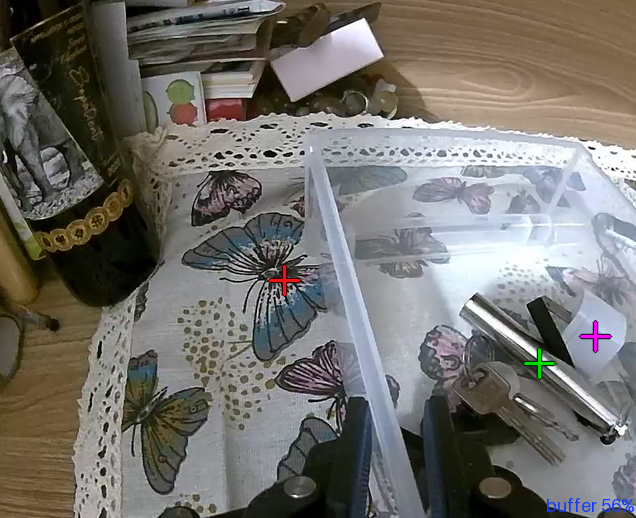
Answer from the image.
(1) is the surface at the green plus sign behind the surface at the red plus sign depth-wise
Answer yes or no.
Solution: No.
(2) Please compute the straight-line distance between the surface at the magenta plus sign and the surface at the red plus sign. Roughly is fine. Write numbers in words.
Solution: Sixteen centimetres.
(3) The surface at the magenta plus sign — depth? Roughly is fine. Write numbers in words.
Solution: Fifteen centimetres.
